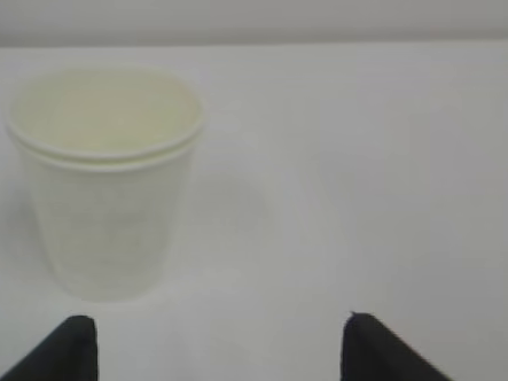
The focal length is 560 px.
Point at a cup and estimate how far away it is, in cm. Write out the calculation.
Position in the image: (103, 138)
Edge pixels: (104, 68), (104, 300)
Span in the image = 300 - 68 = 232 px
Real span: about 10.1 cm
Distance = focal length * real span / span in the image = 560 * 10.1 / 232 = 24.4 cm
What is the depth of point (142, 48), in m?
0.48
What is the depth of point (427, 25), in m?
0.54
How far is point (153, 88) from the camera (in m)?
0.25
